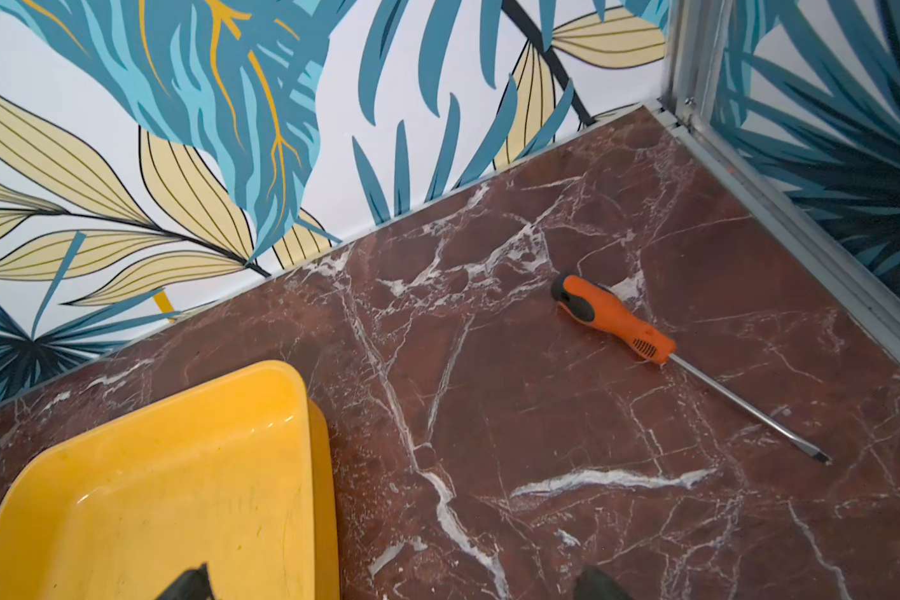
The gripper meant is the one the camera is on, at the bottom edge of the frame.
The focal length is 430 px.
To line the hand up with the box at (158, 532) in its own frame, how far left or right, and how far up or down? left: 9.0 inches; down: 10.0 inches
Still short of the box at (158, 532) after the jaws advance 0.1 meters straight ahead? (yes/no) yes
